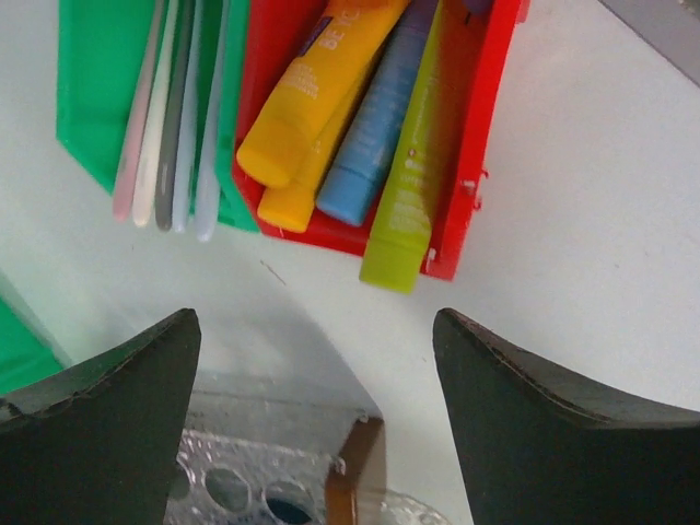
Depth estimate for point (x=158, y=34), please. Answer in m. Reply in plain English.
Estimated at 0.289 metres.
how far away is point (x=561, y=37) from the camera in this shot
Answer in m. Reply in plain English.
Around 0.255 metres.
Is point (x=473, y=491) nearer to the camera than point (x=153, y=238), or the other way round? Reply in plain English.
That's point (x=473, y=491).
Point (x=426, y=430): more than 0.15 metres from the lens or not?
yes
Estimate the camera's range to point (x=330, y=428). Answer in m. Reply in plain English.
0.330 metres, roughly.
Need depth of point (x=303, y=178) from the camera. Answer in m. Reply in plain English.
0.243 metres from the camera.
